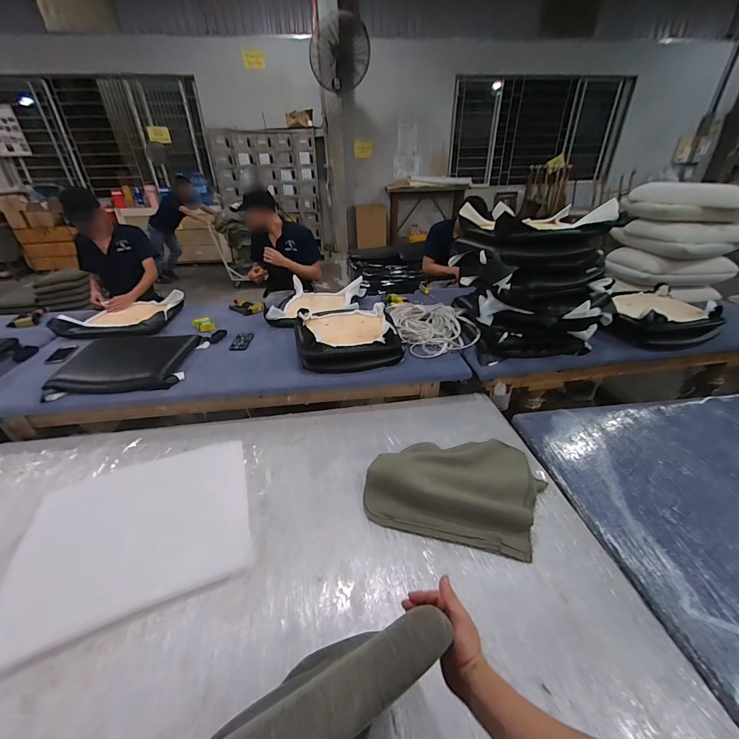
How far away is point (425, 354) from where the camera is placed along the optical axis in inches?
61.09

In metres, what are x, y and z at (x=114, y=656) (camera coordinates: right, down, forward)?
(-0.553, 0.622, 0.753)

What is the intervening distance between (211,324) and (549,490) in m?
1.73

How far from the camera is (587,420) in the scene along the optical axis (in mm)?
1341

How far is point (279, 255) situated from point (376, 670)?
84.28 inches

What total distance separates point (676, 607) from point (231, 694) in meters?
0.98

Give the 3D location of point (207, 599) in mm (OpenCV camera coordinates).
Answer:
(-392, 556, 842)

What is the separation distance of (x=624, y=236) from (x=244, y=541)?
2.45m

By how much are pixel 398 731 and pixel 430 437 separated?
80.4 centimetres

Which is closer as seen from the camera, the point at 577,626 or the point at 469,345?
the point at 577,626

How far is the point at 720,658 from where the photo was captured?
0.71m

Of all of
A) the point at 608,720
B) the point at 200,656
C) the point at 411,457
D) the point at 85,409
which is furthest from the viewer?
the point at 85,409

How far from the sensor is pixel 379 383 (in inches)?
59.02

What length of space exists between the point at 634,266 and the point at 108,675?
2881 mm

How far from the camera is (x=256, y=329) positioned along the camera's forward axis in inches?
71.83

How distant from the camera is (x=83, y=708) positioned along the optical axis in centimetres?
68.1

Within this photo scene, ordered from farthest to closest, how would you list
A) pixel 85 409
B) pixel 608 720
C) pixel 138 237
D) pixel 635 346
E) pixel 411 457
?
pixel 138 237
pixel 635 346
pixel 85 409
pixel 411 457
pixel 608 720

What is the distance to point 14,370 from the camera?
60.08 inches

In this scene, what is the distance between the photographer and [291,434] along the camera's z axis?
133.7cm

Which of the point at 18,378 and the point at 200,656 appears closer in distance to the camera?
the point at 200,656

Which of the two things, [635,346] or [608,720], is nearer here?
[608,720]

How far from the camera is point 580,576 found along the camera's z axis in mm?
856

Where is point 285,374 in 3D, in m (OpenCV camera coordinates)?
(-0.360, 0.022, 1.486)
